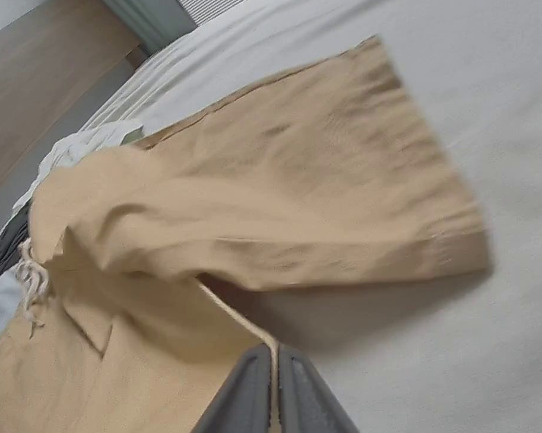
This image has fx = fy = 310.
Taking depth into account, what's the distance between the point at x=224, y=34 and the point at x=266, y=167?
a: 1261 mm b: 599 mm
b

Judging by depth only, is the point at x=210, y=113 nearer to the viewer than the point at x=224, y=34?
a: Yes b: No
a

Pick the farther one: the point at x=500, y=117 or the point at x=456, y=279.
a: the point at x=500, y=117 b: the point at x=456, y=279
a

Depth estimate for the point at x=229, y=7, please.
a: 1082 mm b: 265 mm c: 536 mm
a

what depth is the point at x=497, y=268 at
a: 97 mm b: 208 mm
a

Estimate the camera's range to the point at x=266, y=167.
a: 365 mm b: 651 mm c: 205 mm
c

